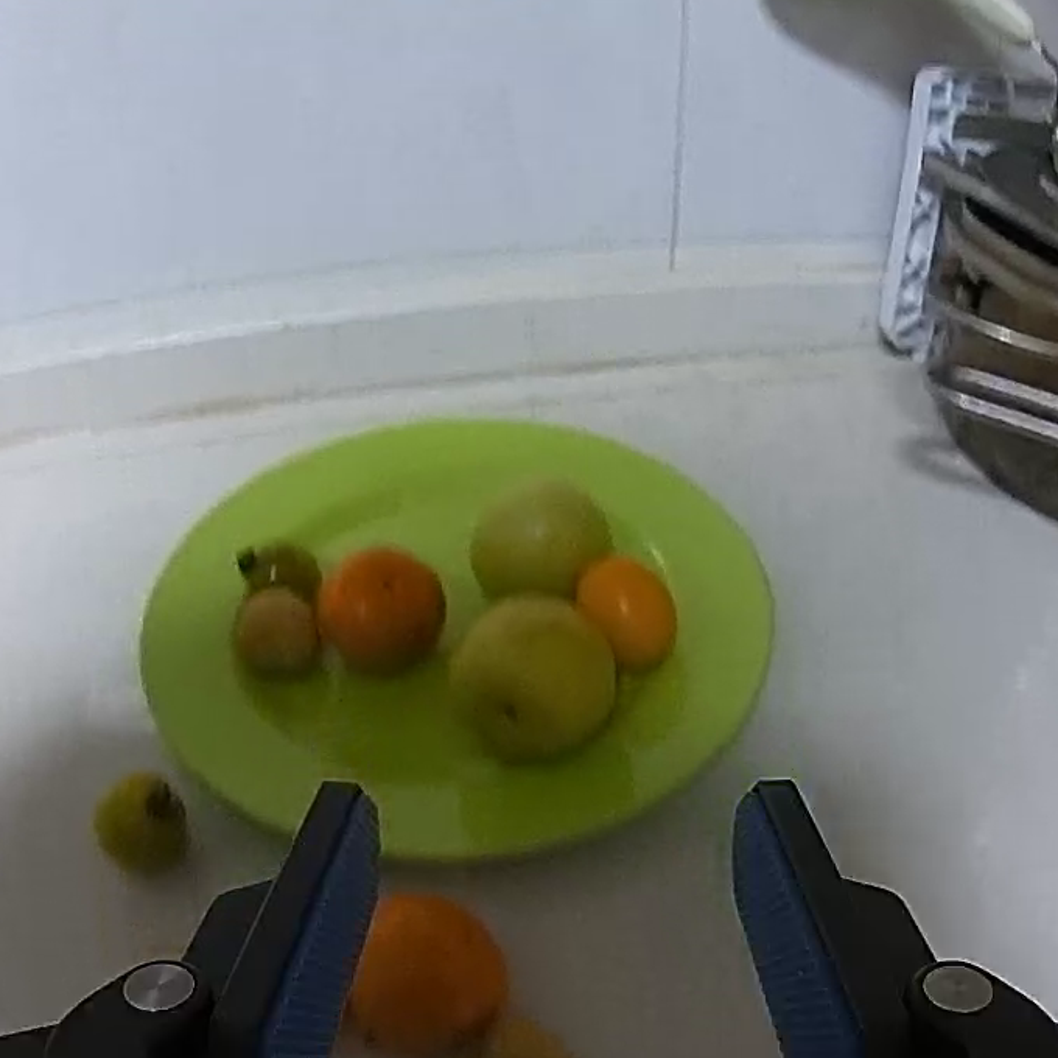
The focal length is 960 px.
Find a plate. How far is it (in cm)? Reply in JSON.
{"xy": [260, 742], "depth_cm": 28.0}
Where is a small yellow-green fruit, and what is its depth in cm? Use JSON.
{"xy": [139, 820], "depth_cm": 24.5}
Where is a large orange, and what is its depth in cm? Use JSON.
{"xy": [433, 968], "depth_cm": 20.4}
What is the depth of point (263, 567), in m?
0.324
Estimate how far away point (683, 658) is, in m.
0.310
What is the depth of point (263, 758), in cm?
27.4
